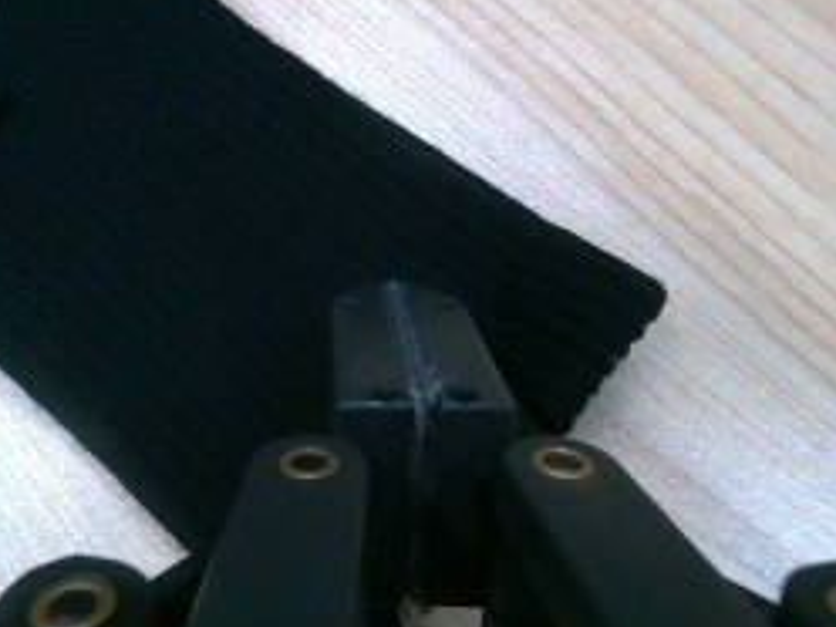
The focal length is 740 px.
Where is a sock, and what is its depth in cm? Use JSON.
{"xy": [25, 136], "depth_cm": 13.4}
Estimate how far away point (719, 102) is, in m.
0.131
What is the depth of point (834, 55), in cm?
13.3
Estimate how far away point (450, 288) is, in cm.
9.7
